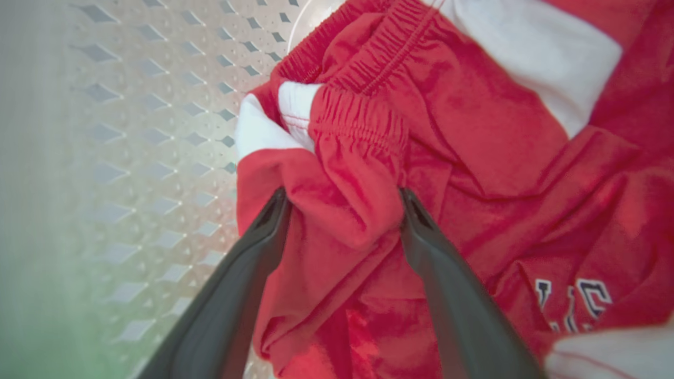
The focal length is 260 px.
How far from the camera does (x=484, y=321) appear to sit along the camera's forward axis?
0.190 feet

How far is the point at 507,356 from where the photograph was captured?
51 mm

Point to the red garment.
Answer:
(474,131)

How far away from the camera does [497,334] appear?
0.181ft
